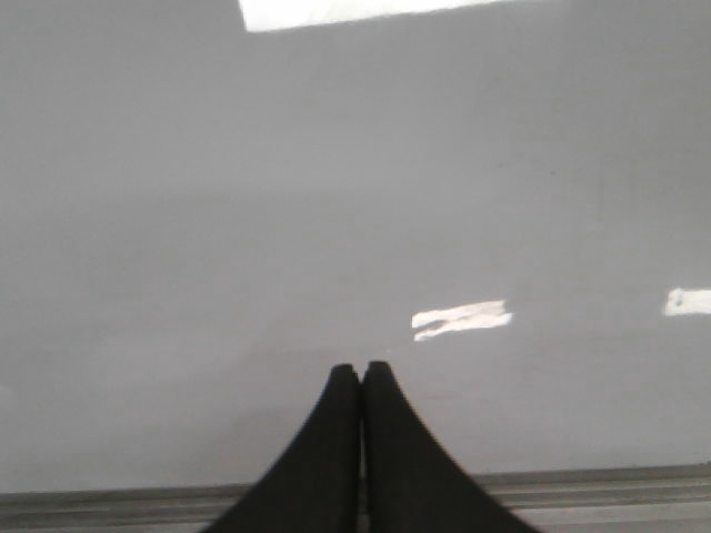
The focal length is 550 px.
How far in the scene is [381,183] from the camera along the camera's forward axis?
180mm

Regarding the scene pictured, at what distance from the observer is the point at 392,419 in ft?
0.286

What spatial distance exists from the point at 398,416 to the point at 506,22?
0.138 metres

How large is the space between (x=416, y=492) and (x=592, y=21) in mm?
161

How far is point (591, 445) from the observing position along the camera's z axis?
205 mm

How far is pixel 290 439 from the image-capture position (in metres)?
0.210

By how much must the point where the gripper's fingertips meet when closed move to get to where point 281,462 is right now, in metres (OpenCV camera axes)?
(-0.013, -0.002, -0.038)

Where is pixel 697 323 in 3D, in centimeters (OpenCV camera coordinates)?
(12.1, 2.5, 19.4)

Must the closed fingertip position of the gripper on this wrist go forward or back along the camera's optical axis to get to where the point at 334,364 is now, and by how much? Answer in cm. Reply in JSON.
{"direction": "forward", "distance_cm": 8.5}

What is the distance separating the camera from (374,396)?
9.6 cm

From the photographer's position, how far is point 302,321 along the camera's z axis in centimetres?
19.4

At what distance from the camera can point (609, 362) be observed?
0.646 ft

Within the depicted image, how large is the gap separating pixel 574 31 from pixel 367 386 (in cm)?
13.6

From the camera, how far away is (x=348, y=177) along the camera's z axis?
0.590 feet

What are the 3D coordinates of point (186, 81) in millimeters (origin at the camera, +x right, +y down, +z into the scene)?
(-53, -55, 174)

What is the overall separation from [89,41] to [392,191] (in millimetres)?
106

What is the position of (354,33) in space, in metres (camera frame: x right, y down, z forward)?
(0.001, -0.070, 0.174)

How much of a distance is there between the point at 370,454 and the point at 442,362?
0.129 meters

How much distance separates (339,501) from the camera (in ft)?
0.221

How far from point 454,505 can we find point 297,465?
0.023 metres

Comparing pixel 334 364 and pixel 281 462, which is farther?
pixel 334 364
